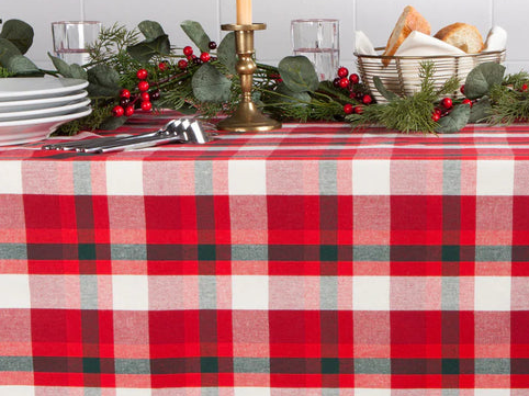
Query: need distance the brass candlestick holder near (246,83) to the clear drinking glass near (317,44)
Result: 26 centimeters.
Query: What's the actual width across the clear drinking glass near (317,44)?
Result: 7 centimeters.
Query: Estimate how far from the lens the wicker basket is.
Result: 225 centimeters.
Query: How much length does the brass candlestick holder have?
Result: 15 centimeters.
